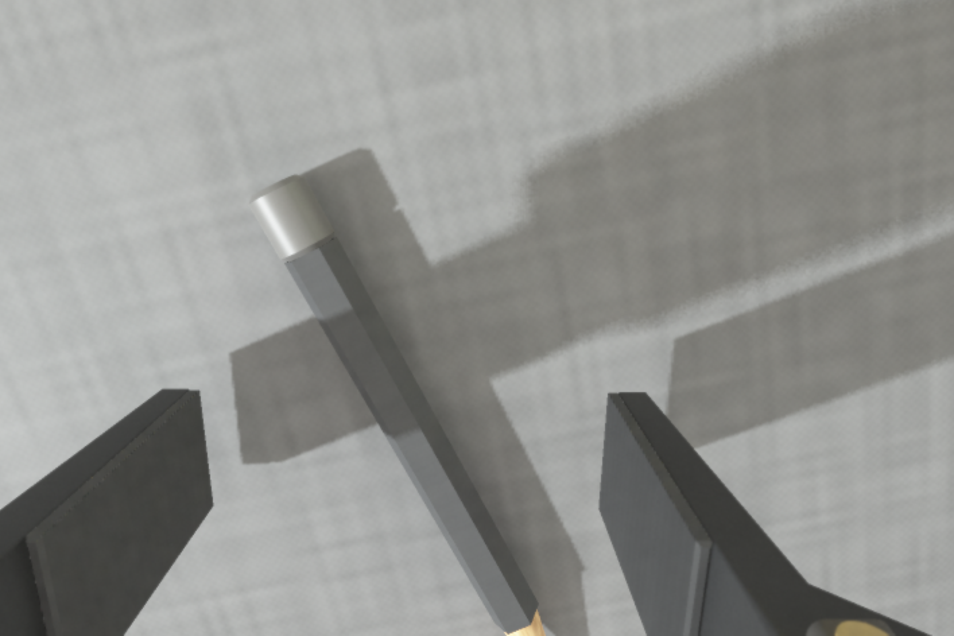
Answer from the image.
[request] Report fingertip-to-pencil at pixel <394, 398> range.
[reply] 1.1 cm.
[request] How far laterally do the gripper fingers have to travel to be aligned with the spot at <77, 337>?
[reply] Left by 6.1 cm.
[request] What is the forward (approach-axis) distance from the jaw tips to the spot at <77, 337>?
[reply] 0.7 cm.
[request] Looking through the gripper camera, what's the vertical distance between the gripper's aim line and the spot at <77, 337>?
[reply] Up by 1.9 cm.
